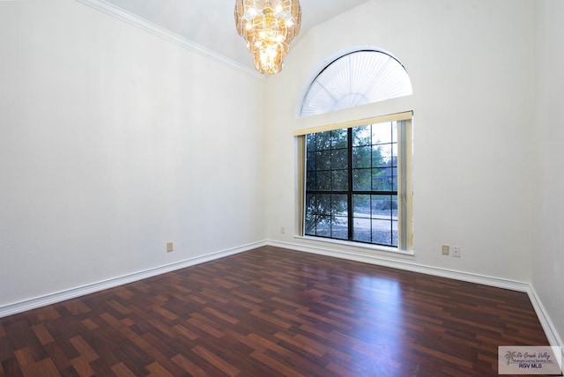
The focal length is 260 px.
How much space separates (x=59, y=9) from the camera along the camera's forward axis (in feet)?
8.48

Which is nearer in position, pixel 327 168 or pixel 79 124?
pixel 79 124

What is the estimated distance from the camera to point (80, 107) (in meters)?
2.72

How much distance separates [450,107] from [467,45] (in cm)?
68

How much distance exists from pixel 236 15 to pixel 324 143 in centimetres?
254

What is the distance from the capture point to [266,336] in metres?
1.93

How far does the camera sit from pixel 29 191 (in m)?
2.42

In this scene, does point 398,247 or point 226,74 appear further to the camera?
point 226,74

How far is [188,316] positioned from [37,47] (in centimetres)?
285

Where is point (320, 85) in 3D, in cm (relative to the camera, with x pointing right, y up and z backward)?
(64, 174, -442)

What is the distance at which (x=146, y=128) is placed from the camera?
10.7ft

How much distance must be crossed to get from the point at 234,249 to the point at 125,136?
230cm

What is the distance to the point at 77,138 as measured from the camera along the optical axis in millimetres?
2701

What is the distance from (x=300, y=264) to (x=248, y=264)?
0.73m

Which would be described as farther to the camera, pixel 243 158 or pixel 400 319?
pixel 243 158

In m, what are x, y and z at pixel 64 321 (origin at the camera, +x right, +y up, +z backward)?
(-1.79, -1.10, -2.17)

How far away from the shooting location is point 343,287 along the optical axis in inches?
111

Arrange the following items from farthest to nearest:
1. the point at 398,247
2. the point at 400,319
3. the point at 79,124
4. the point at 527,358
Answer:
1. the point at 398,247
2. the point at 79,124
3. the point at 400,319
4. the point at 527,358

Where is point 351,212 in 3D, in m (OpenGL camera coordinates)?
(1.08, -0.38, -4.11)

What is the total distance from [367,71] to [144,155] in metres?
3.29

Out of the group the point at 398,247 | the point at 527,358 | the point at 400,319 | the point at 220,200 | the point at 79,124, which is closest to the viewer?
the point at 527,358

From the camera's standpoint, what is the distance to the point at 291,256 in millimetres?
4098

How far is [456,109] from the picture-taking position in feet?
9.91
